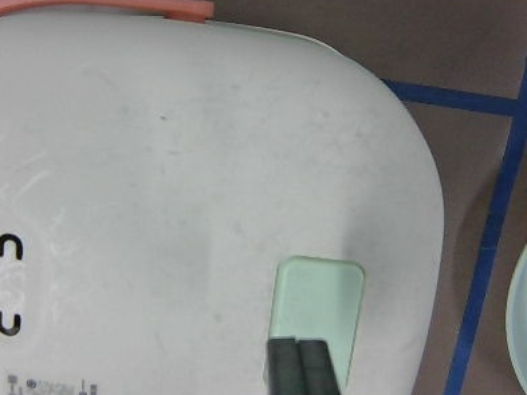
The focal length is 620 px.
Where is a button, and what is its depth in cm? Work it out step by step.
Position in the image: (319, 300)
Edge pixels: (272, 314), (356, 326)
Size in pixels = sqrt((356 - 272)**2 + (326 - 314)**2) = 85 px
True size ~ 2.6 cm
Distance = focal length * true size / size in pixels = 620 * 2.6 / 85 = 19.0 cm
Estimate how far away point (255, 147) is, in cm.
17.7
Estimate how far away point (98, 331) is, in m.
0.19
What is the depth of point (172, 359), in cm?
19.1
